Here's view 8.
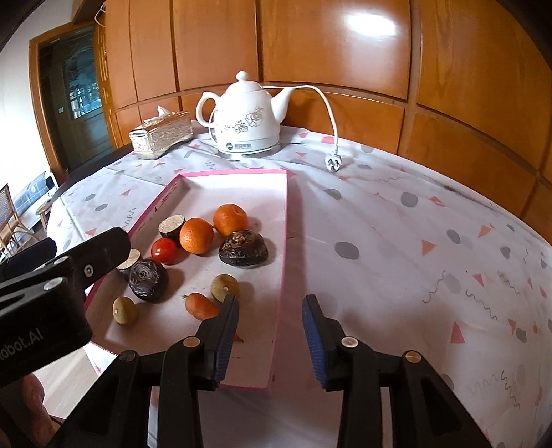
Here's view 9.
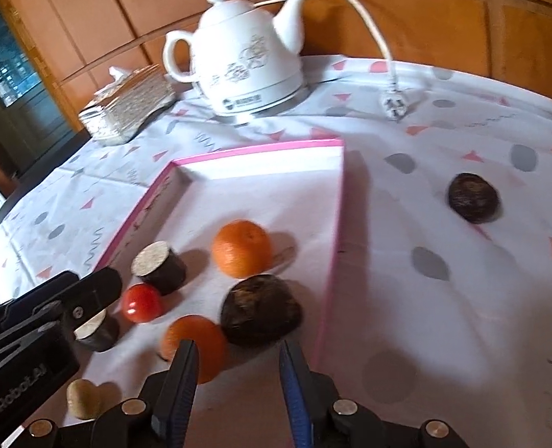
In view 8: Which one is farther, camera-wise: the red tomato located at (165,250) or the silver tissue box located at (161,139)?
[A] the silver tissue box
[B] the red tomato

[A] the silver tissue box

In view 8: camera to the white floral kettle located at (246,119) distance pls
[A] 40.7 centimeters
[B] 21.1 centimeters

[A] 40.7 centimeters

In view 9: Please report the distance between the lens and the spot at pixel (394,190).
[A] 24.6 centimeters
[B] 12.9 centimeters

[A] 24.6 centimeters

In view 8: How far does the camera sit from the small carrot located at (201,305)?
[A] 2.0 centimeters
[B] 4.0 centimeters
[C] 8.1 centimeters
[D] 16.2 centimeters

[D] 16.2 centimeters

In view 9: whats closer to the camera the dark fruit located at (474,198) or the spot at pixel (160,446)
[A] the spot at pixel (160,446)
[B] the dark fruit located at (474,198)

[A] the spot at pixel (160,446)

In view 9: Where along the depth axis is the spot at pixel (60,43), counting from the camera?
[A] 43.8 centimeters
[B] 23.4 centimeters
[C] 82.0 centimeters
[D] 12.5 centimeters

[C] 82.0 centimeters

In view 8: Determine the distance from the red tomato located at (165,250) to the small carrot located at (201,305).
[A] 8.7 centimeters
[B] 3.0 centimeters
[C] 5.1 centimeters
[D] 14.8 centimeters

[A] 8.7 centimeters

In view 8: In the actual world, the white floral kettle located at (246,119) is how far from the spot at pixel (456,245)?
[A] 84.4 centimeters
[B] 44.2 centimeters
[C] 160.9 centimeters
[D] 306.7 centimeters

[B] 44.2 centimeters

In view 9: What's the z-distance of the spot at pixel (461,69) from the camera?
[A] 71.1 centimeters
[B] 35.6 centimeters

[B] 35.6 centimeters

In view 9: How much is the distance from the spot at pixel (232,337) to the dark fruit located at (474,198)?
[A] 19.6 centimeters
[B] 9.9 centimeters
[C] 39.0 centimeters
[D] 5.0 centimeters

[A] 19.6 centimeters

